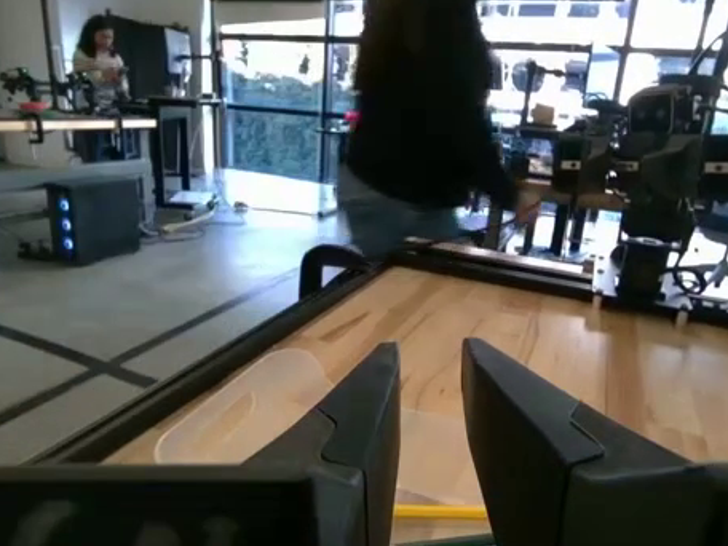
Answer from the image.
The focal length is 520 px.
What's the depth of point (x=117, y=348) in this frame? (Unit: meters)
Depth: 2.287 meters.
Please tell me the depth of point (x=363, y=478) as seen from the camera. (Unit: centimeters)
About 5.5 centimeters.
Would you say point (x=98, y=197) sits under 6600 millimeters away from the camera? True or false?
True
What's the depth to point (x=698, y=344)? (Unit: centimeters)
It's 61.0 centimeters away.
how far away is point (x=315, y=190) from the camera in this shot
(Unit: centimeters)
512.2 centimeters.
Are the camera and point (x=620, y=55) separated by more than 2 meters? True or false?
True
